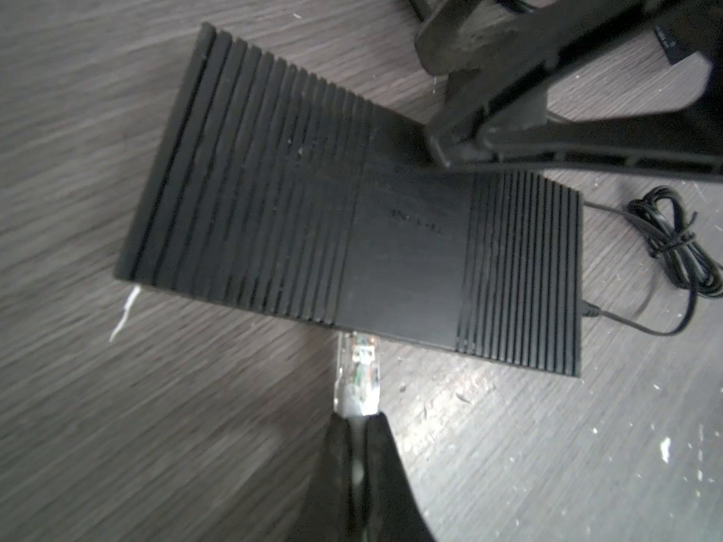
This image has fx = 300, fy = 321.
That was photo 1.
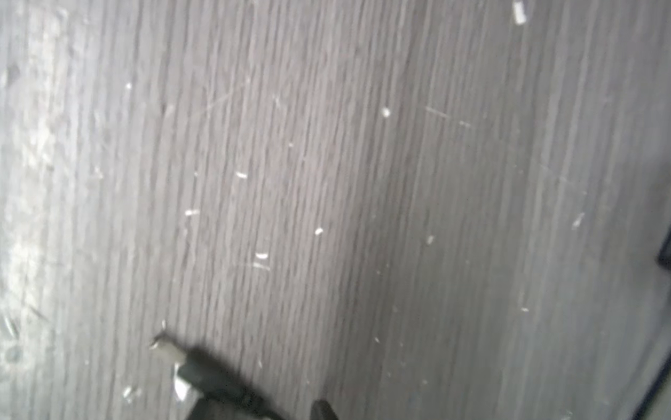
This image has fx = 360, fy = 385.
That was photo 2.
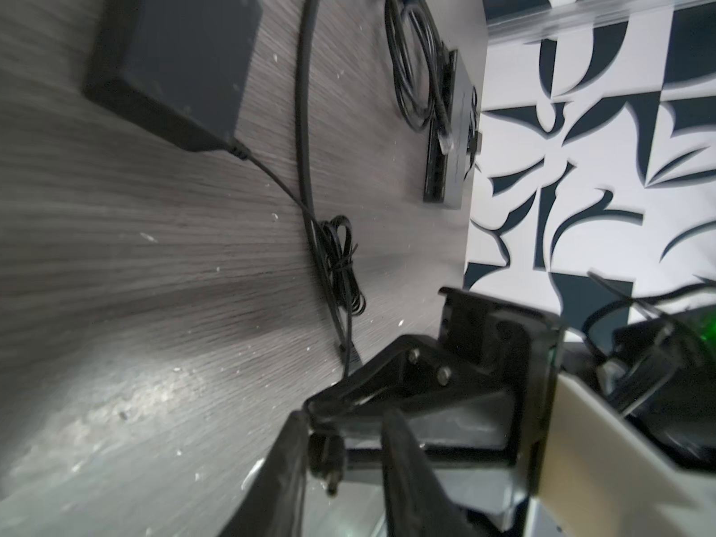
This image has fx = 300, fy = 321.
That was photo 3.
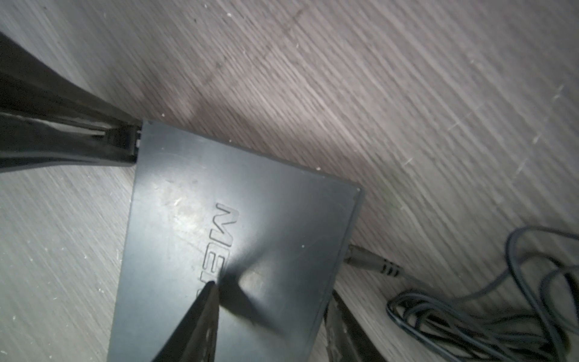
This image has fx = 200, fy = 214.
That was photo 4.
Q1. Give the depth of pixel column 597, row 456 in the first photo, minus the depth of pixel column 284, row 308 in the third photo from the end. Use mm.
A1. 41

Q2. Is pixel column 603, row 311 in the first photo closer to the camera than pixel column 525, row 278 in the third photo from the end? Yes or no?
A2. no

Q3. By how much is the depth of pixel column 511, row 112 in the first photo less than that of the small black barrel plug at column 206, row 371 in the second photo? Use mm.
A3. 21

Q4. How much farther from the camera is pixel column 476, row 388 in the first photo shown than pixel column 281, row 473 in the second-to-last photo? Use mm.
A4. 52

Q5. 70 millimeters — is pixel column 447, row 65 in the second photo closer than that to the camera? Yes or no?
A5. no

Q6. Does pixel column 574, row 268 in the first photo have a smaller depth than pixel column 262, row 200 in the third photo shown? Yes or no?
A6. yes

